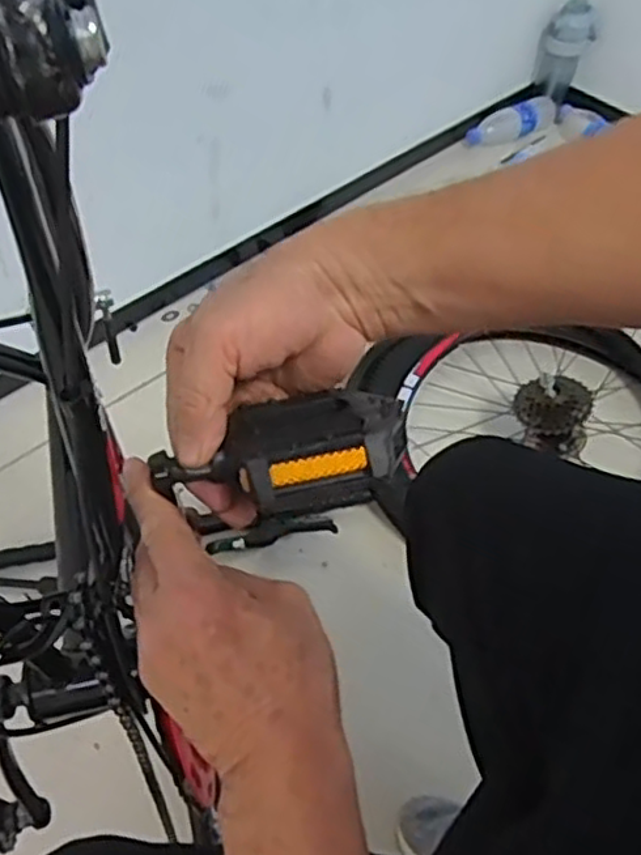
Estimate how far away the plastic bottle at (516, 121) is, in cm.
173.3
